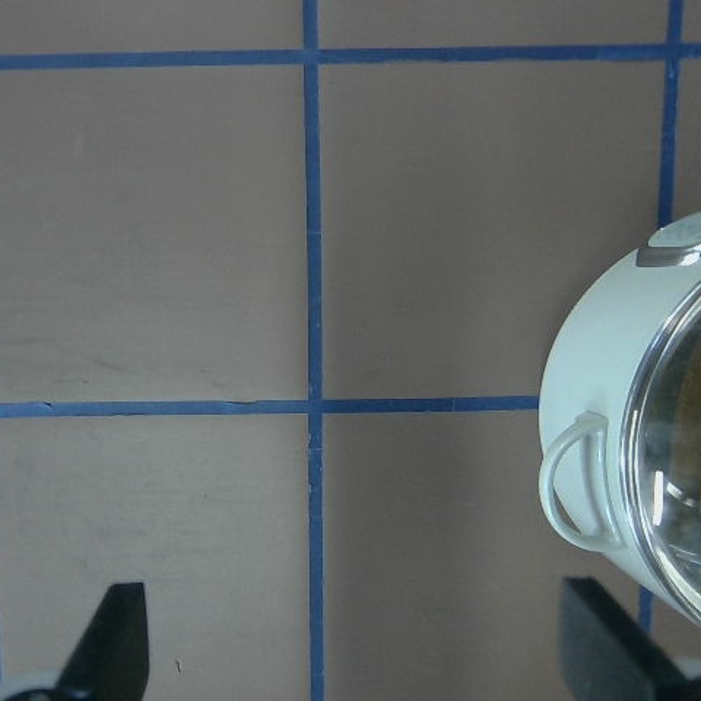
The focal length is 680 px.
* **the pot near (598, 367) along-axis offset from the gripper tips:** 8.7 inches
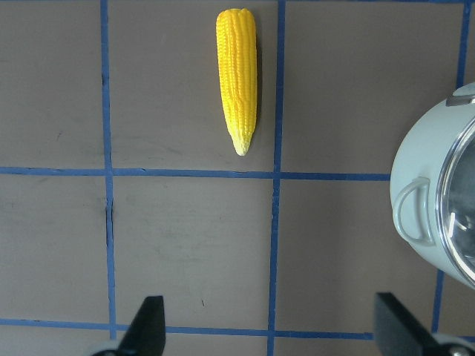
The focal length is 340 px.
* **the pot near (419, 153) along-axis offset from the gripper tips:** 9.5 inches
